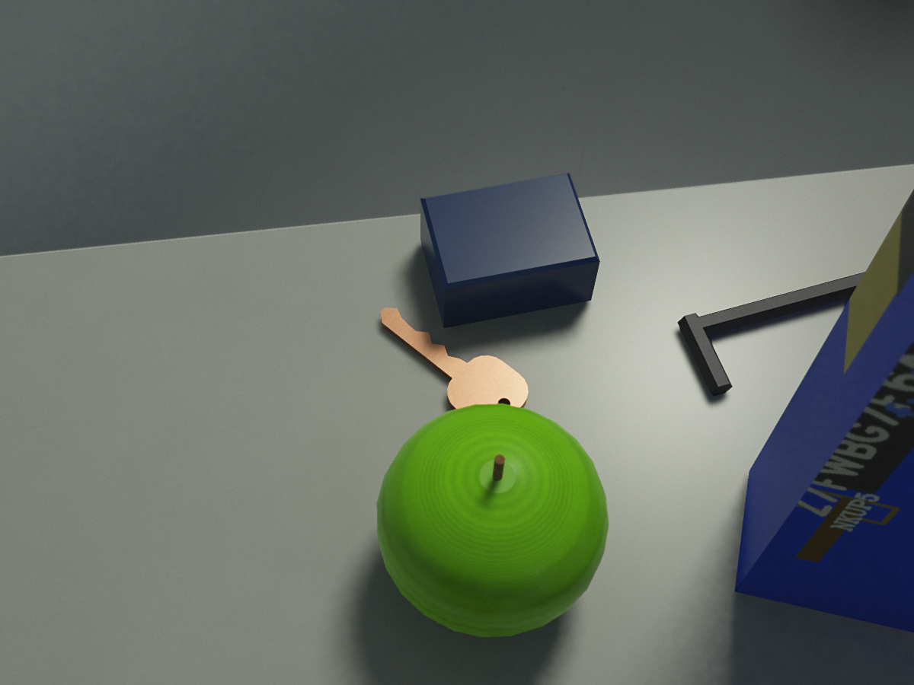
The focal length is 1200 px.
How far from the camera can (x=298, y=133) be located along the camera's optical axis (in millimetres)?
1290

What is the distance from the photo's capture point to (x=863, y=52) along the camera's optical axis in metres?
1.368

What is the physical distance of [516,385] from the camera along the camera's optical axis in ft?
1.195

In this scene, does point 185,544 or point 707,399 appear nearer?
point 185,544

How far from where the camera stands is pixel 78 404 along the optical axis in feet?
1.188

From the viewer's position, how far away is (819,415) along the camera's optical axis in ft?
0.907

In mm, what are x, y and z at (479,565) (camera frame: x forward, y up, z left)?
(288, -54, -5)

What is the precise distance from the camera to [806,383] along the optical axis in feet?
0.981

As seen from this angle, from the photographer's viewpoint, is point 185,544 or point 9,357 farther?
point 9,357

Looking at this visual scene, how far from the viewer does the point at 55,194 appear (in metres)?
1.243

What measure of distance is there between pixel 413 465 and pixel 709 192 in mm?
165

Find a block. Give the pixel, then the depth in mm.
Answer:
(507,250), 363 mm

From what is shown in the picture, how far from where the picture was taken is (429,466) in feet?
0.976

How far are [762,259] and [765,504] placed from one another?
0.345ft

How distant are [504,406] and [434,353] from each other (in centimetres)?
6.2

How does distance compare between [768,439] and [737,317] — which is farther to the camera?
[737,317]

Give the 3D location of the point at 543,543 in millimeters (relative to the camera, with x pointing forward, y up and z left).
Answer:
(289, -49, -21)

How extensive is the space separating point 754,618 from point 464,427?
10.3 centimetres
